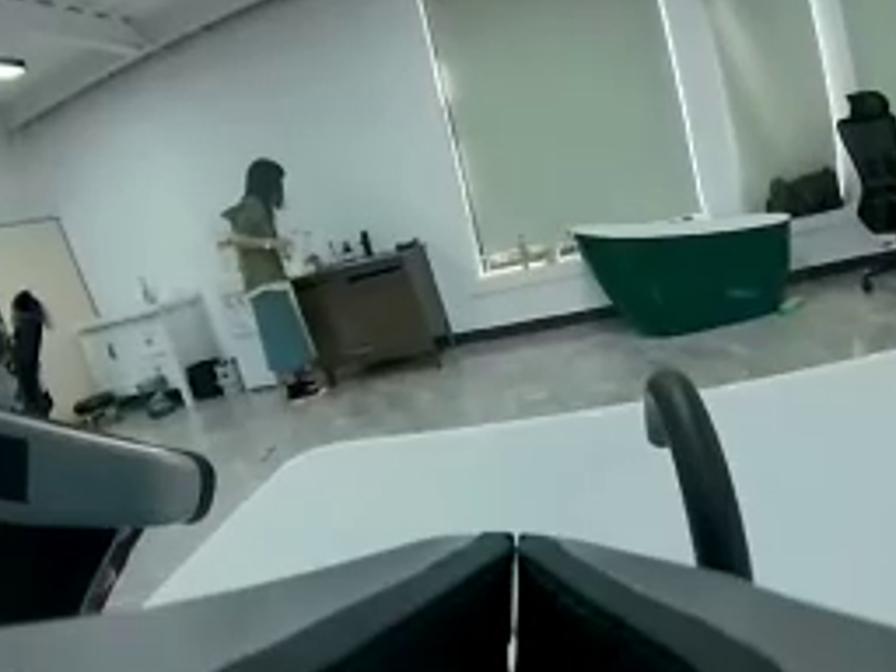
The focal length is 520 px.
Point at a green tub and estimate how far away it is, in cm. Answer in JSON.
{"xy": [684, 264], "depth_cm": 274.3}
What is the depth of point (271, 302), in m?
3.213
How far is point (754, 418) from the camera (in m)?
0.868
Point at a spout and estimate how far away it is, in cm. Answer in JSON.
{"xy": [698, 463], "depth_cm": 22.4}
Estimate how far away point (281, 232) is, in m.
3.674
